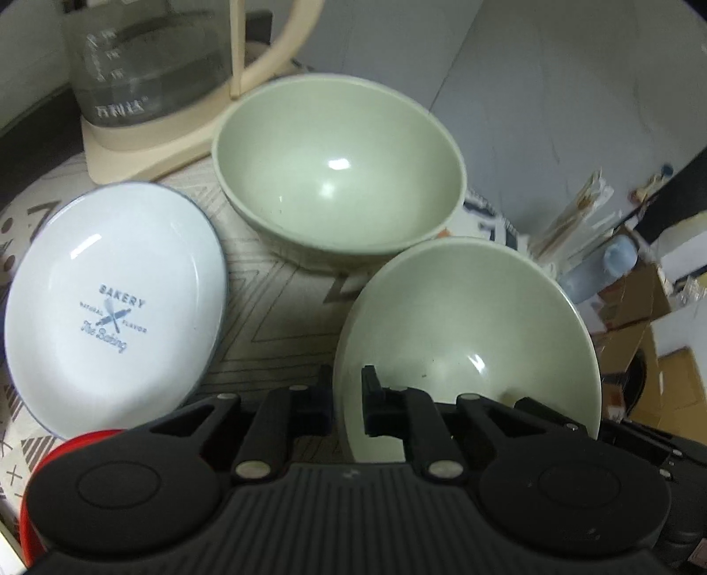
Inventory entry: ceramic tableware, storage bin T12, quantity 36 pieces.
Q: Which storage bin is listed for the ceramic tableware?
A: The ceramic tableware is listed in storage bin T12.
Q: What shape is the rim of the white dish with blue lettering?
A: Round
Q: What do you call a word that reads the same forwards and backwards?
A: A word that reads the same in both directions is called a palindrome.
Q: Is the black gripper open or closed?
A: Slightly open
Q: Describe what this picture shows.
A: A black gripper is at the rim of one of two pale green bowls, near a white plate and a glass jug on a patterned cloth.
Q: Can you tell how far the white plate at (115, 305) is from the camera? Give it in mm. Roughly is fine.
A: 179 millimeters
